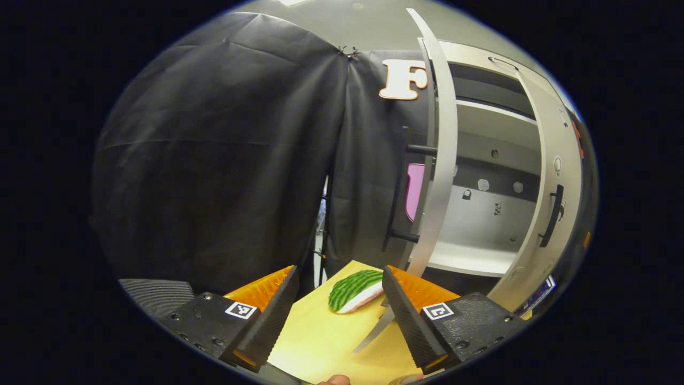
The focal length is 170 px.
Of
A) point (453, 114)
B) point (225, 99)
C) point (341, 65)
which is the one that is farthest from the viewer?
point (341, 65)

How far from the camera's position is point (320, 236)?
35.76 inches

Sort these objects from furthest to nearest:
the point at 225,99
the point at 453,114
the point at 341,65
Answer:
the point at 341,65
the point at 225,99
the point at 453,114

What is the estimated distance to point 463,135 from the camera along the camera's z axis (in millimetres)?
495

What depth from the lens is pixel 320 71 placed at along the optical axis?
58.3 centimetres

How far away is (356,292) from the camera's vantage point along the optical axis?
0.493 metres

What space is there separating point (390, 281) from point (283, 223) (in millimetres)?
549

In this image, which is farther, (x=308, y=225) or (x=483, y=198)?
(x=308, y=225)

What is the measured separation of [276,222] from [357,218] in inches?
17.13

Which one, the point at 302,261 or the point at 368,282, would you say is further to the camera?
the point at 302,261

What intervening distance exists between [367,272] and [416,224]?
1.164 ft

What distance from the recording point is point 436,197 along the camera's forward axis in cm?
12.4

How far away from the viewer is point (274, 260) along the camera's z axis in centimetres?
57.6

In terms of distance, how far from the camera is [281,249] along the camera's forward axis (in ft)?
1.995

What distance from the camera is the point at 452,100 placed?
0.101 metres

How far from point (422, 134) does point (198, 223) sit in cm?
86.2

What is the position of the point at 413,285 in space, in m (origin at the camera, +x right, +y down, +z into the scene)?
(0.051, 0.073, 0.099)

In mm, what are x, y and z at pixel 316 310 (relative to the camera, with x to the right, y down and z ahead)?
(-94, 473, 475)

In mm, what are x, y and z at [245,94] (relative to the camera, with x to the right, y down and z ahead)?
(-281, -329, 352)

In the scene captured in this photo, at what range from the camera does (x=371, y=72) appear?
2.354 feet

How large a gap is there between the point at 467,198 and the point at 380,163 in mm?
426

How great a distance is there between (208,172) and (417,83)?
2.955 ft

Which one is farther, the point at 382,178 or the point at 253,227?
the point at 382,178
